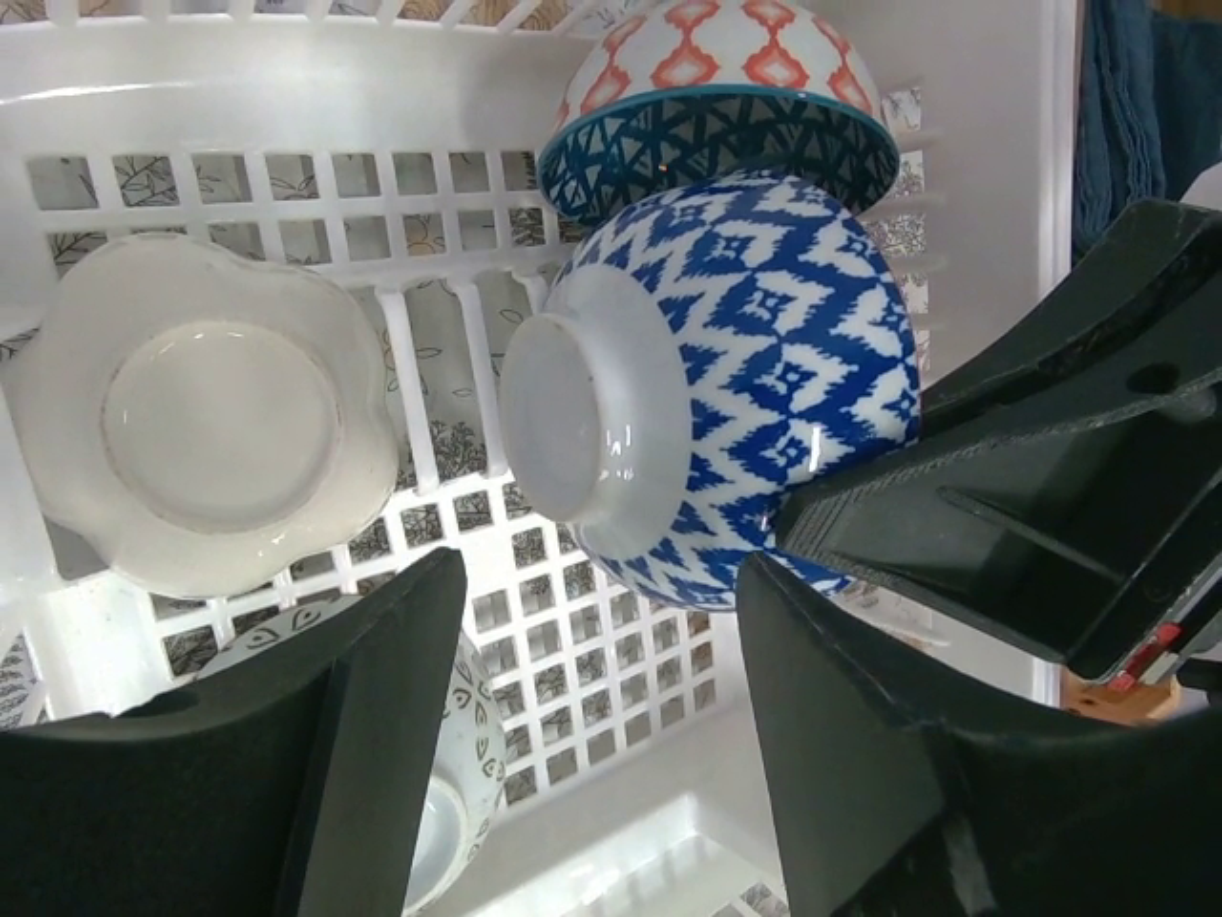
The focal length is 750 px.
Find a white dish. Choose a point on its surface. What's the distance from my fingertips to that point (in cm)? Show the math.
Where the fingertips would meet: pixel (598, 558), depth ≈ 14.9 cm
White dish: pixel (201, 419), depth ≈ 17.6 cm
Forward = object depth - fingertip depth = 17.6 - 14.9 = 2.7 cm
Right of the fingertips ≈ -9.5 cm
Down from the fingertips ≈ -2.9 cm
Total distance = sqrt(forward^2 + right^2 + down^2) = sqrt(2.7^2 + (-9.5)^2 + (-2.9)^2) = 10.3 cm
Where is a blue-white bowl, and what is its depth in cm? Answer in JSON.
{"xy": [715, 358], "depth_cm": 15.3}
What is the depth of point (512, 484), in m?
0.287
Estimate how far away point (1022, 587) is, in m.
0.166
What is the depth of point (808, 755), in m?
0.099
